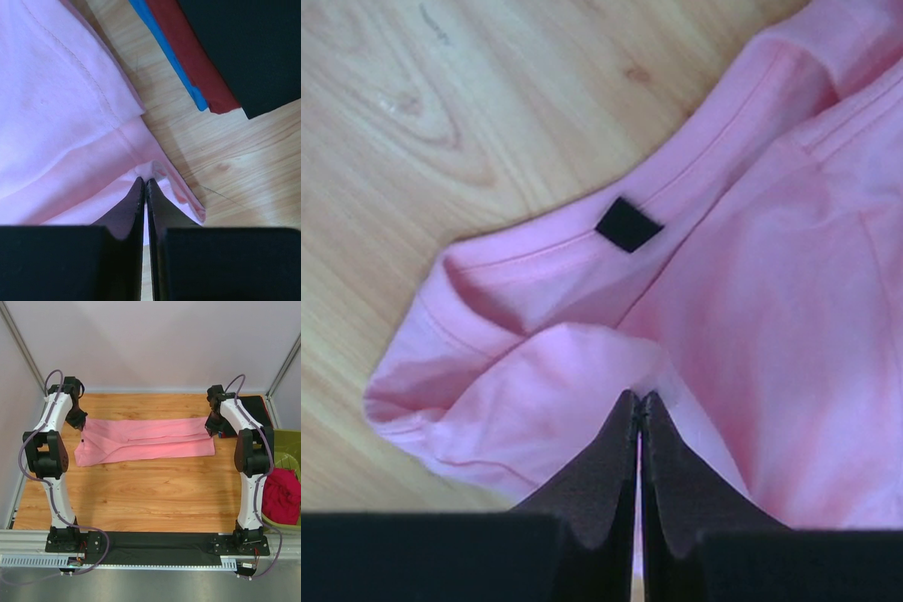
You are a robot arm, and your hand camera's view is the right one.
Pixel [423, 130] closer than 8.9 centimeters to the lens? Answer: no
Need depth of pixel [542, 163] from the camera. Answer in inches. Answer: It's about 9 inches away.
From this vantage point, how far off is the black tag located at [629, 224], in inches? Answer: 9 inches from the camera.
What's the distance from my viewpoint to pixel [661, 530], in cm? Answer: The camera is 7 centimeters from pixel [661, 530].
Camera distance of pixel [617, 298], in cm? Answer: Somewhere near 23 centimeters.
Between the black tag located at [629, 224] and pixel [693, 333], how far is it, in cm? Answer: roughly 5 centimeters
